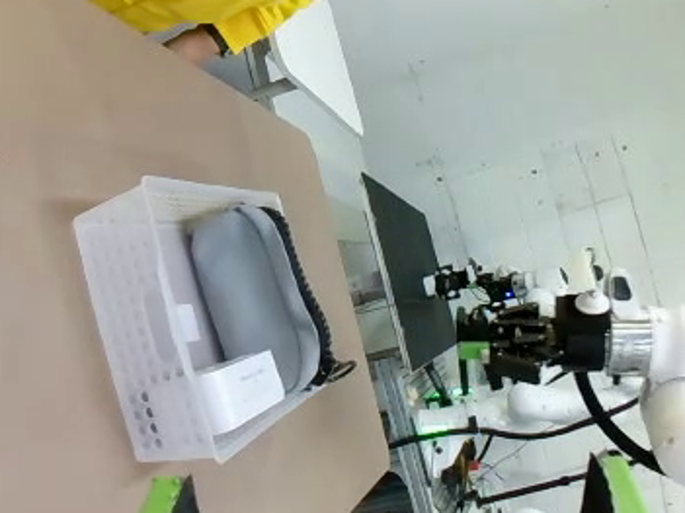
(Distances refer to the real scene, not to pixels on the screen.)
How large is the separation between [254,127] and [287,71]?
386 millimetres

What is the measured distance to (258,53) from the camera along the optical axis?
5.008 feet

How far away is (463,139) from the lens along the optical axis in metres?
3.645

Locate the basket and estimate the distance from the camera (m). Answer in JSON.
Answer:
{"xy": [153, 354], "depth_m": 0.497}

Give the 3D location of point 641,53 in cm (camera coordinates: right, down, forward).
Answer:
(154.4, -105.4, 334.0)

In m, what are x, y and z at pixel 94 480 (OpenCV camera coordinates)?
(-0.174, 0.157, 0.458)

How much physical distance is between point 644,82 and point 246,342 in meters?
3.284

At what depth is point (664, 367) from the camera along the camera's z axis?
77.0 cm

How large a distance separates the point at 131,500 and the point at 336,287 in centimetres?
67.5

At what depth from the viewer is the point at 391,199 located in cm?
239.7

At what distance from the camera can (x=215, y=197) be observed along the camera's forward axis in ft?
2.072

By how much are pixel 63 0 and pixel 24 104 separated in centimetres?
13.8

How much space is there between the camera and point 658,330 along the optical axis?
0.767 meters

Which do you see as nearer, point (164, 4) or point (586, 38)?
point (164, 4)

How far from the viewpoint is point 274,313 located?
0.665 m

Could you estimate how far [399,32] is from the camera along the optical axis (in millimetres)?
3286

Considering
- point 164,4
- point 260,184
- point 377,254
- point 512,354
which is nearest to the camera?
point 164,4

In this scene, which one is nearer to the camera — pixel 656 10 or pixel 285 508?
pixel 285 508
